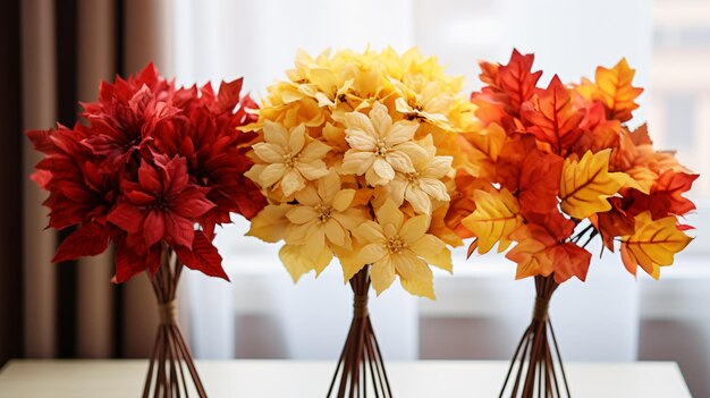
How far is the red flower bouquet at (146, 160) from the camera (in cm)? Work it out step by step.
Edges: (26, 135), (254, 135)
Physical span ≈ 23.1 cm
Span in pixels = 254 - 26 = 228 px
Focal length ≈ 750 px
Distance = focal length · physical span / span in pixels = 750 · 23.1 / 228 = 76.0 cm
